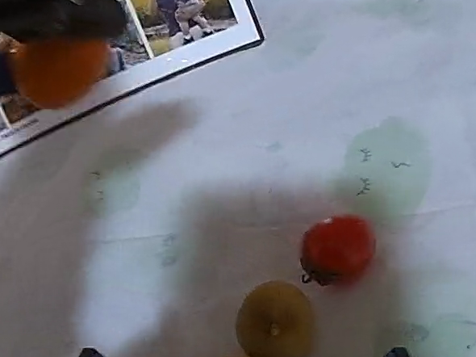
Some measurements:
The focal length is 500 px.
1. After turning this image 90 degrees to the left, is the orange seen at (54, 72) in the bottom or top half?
Bottom
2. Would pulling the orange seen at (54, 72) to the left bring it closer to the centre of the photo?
No
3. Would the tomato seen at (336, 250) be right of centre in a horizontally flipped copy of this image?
No
